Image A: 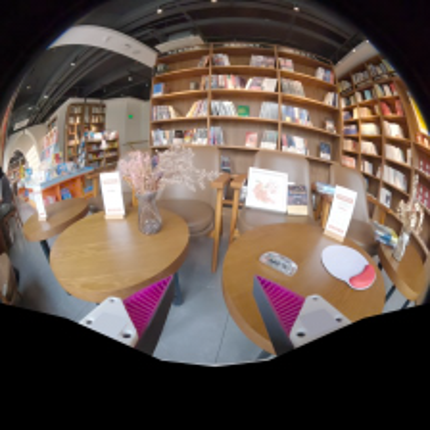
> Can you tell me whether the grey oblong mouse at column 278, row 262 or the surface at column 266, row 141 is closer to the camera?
The grey oblong mouse at column 278, row 262
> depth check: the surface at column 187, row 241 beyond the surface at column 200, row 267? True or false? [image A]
False
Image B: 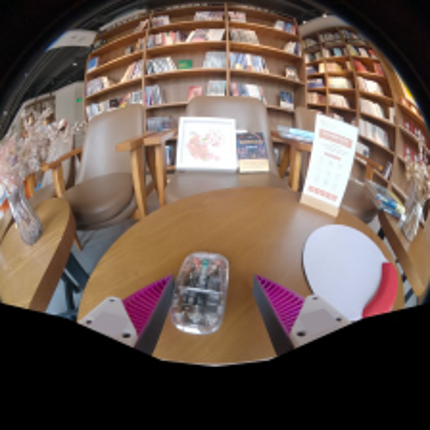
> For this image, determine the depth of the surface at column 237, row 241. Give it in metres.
0.27 m
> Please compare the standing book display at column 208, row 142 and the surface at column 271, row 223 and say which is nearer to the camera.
The surface at column 271, row 223
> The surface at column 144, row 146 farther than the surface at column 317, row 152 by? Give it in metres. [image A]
3.11 m
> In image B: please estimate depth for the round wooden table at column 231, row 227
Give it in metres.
0.30 m
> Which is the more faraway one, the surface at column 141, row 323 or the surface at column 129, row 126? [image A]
The surface at column 129, row 126
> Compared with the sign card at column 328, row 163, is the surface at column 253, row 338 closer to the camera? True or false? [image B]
True
